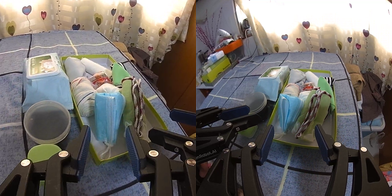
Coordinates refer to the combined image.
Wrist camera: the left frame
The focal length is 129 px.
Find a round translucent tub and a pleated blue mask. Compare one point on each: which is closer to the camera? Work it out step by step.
Round translucent tub: pixel (47, 123), depth ≈ 16.3 cm
Pleated blue mask: pixel (109, 115), depth ≈ 19.3 cm
Comparison: 16.3 < 19.3
Closer: round translucent tub
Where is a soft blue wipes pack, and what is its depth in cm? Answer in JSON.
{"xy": [45, 81], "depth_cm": 20.1}
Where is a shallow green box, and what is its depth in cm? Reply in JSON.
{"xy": [156, 118], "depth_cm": 25.9}
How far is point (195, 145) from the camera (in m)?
0.087
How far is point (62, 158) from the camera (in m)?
0.072
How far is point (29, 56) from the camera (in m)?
0.349
